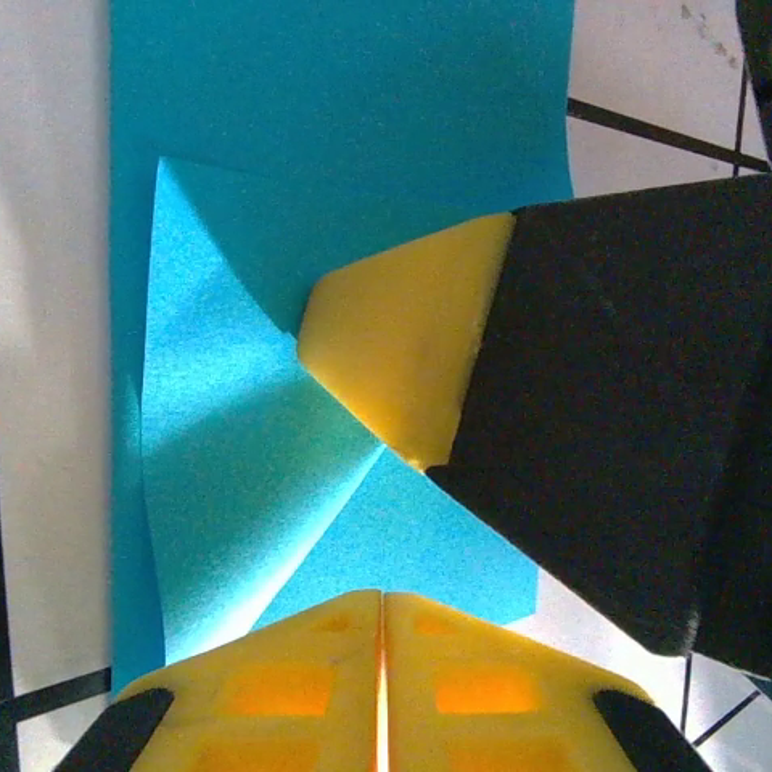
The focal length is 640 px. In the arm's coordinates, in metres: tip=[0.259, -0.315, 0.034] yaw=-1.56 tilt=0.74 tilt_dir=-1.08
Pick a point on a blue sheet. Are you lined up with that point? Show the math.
Blue sheet: at (415, 105)
Spot straight below the gripper: (293, 567)
Gap right in the picture ≈ 0.027 m
Gap up in the picture ≈ 0.083 m
Picture right, in the arm's axes = (cos(yaw), sin(yaw)) = (cos(-1.56), sin(-1.56)) = (0.011, -1.000)
Picture up, in the arm's axes = (-sin(yaw), cos(yaw)) = (1.000, 0.011)
Move = gap right × picture right + gap up × picture up = 0.027 × (0.011, -1.000) + 0.083 × (1.000, 0.011) = (0.083, -0.026) m
Target = tip + move = (0.259, -0.315) + (0.083, -0.026) = (0.342, -0.341) m
Distance to move = √(0.083² + (-0.026)²) = 0.087 m
Lined up (within 0.02 m)? 0.087 ≥ 0.02, so no
